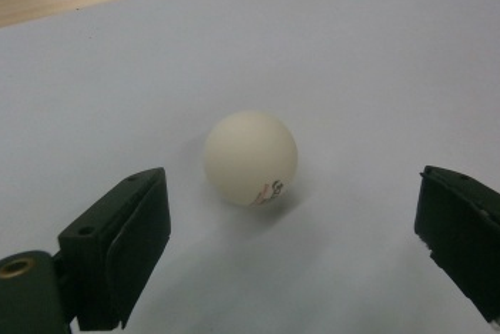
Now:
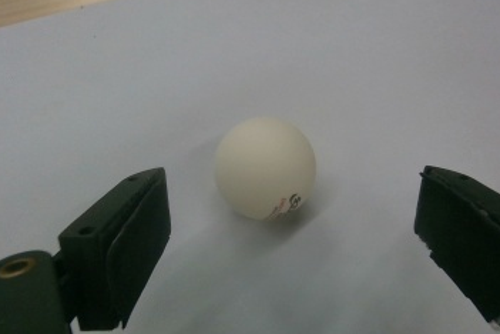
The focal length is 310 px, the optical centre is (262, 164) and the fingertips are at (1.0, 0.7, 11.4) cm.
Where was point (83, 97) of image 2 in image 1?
[79, 95]
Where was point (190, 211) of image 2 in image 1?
[182, 203]
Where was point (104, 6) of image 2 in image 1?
[100, 8]
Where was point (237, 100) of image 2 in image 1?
[227, 98]
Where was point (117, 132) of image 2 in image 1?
[114, 129]
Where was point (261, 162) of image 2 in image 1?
[246, 152]
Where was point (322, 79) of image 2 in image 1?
[311, 78]
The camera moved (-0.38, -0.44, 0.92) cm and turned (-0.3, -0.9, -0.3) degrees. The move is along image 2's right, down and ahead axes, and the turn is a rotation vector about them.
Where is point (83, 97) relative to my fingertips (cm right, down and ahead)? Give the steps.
In image 1: (79, 95)
Lens distortion: small
Corrected for the turn = (79, 95) rotated by (0.3, 0.9, 0.3) degrees = (86, 93)
Shift in y = 93 − 97 = -4 px, too small to triangulate
Depth ≈ 16.4 cm
Right of the camera = (x − centre x) × depth / focal length = (83 − 262) × 16.4 / 310 = -9.5 cm
Down from the camera = (y − centre y) × depth / focal length = (97 − 164) × 16.4 / 310 = -3.5 cm
Offset = (right, down, depth) − fingertips = (-9.5, -3.5, 16.4) − (1.0, 0.7, 11.4) = (-10.5, -4.2, 5.0) cm
Between the fingers? no
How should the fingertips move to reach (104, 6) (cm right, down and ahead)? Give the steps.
In image 1: (100, 8)
Lens distortion: small
Corrected for the turn = (100, 8) rotated by (0.3, 0.9, 0.3) degrees = (107, 6)
Shift in x = 107 − 104 = 3 px, too small to triangulate
Depth ≈ 20.9 cm
Right of the camera ≈ -10.8 cm
Down from the camera ≈ -10.7 cm
Offset = (right, down, depth) − fingertips = (-10.8, -10.7, 20.9) − (1.0, 0.7, 11.4) = (-11.8, -11.4, 9.5) cm
Between the fingers? no
